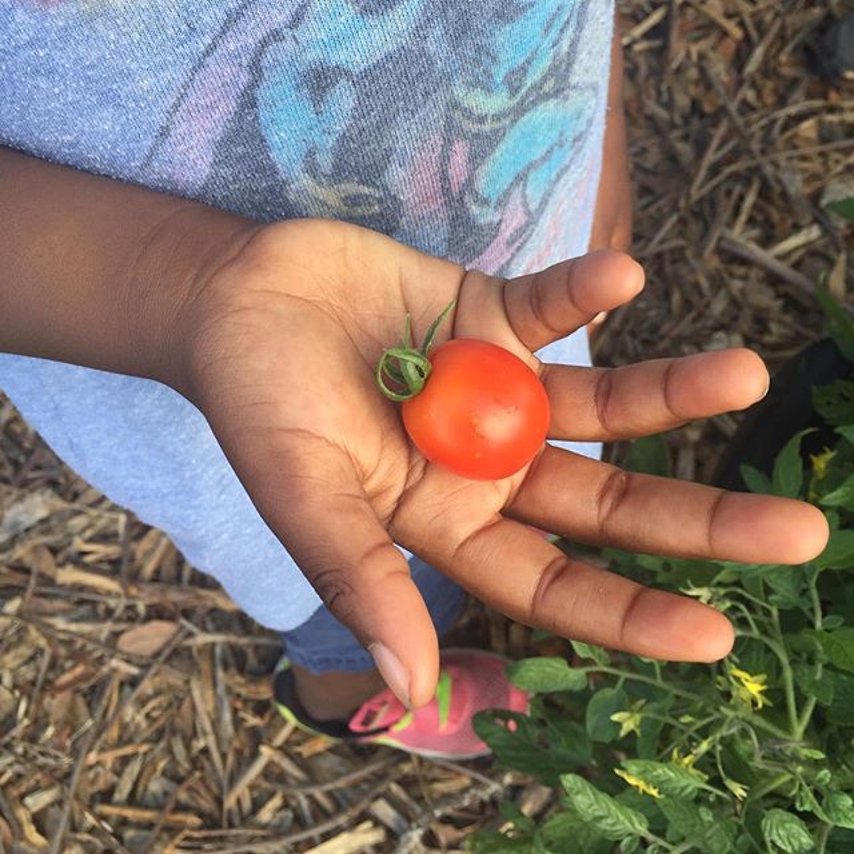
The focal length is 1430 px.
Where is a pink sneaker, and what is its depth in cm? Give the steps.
Location: (426, 722)
Edges: (287, 719), (527, 698)
Size in pixels = √((527 - 287)² + (719 - 698)²) = 241 px
True size ≈ 18.5 cm
Depth = focal length × true size / size in pixels = 1430 × 18.5 / 241 = 109.8 cm
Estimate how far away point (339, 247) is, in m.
0.695
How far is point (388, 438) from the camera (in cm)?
71.7
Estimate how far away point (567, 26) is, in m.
0.781
